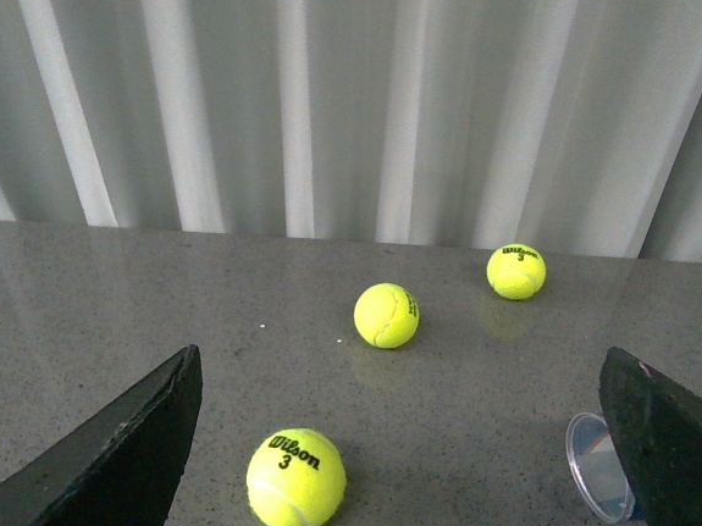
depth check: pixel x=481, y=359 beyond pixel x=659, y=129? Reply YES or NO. NO.
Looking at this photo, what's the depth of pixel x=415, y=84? 58.7 centimetres.
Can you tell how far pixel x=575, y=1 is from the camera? 53.6 centimetres.
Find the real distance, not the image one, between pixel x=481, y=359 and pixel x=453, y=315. 7.7 centimetres.
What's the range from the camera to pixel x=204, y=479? 37.1 centimetres.
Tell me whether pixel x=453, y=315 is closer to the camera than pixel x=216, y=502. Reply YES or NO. NO.
